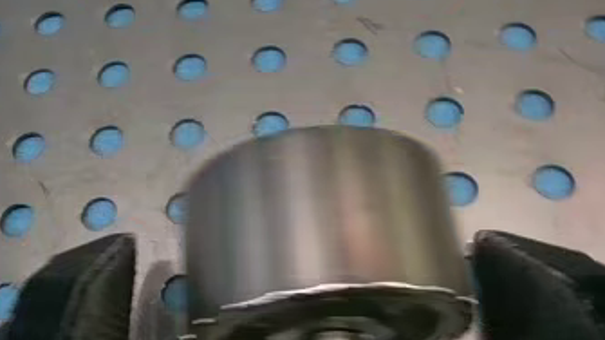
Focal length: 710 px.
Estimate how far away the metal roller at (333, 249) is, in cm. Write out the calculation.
Real span ~ 3.6 cm
Edge pixels: (185, 263), (458, 238)
Apparent span = sqrt((458 - 185)**2 + (263 - 238)**2) = 274 px
Depth = focal length * real span / apparent span = 710 * 3.6 / 274 = 9.3 cm
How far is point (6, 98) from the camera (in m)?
0.14
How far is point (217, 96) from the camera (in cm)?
13.6
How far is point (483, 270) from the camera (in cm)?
9.8
